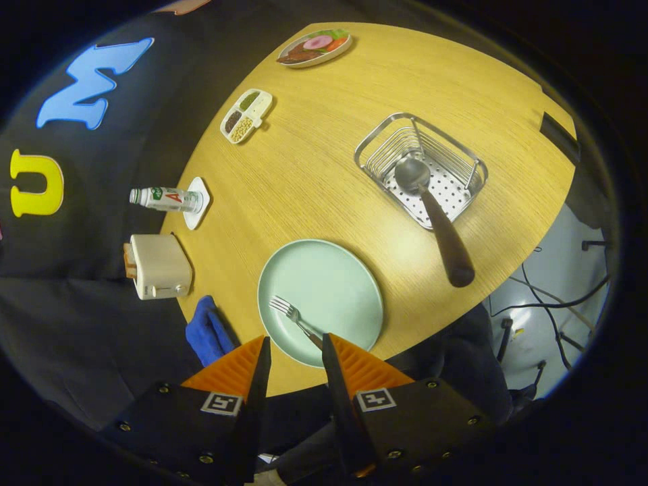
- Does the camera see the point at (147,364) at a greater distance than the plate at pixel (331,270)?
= Yep.
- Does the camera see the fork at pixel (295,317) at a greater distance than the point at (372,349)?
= Yep.
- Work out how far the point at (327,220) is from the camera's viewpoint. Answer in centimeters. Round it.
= 31
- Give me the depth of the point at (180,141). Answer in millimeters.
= 532
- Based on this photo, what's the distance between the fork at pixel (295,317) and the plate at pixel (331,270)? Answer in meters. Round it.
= 0.10
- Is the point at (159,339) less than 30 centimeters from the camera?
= Nope.
